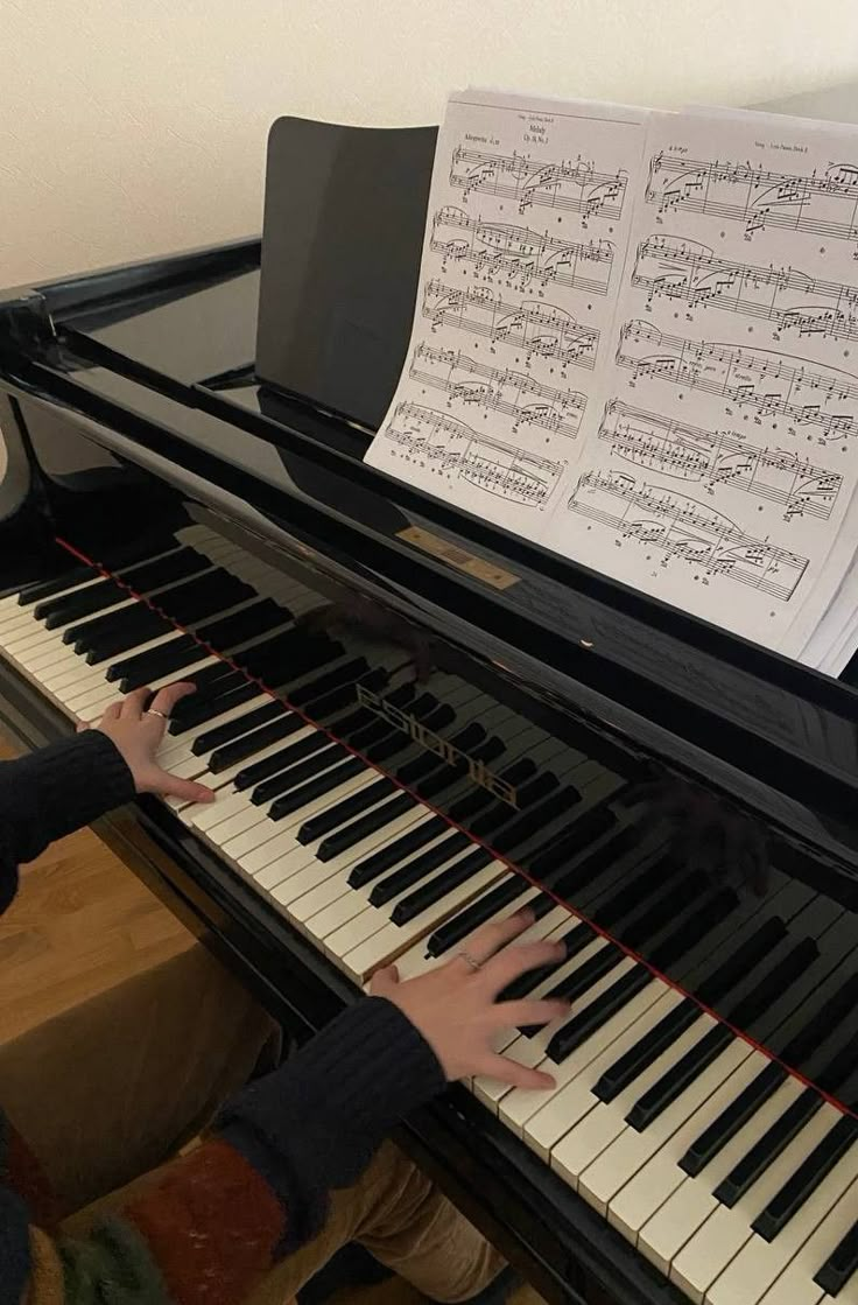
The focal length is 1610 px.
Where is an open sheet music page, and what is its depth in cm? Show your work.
Location: (515, 303)
Edge pixels: (476, 514), (550, 103)
Apparent span = √((550 − 476)² + (514 − 103)²) = 418 px
Actual span ≈ 27.2 cm
Distance = focal length × actual span ÷ apparent span = 1610 × 27.2 ÷ 418 = 104.8 cm
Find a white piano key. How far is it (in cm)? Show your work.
Location: (673, 1149)
Edge pixels: (613, 1225), (751, 1052)
Apparent span = √((751 − 613)² + (1225 − 1052)²) = 221 px
Actual span ≈ 12.4 cm
Distance = focal length × actual span ÷ apparent span = 1610 × 12.4 ÷ 221 = 90.3 cm
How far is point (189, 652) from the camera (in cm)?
129.6
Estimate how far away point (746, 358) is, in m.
0.94
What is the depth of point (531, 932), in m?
1.03
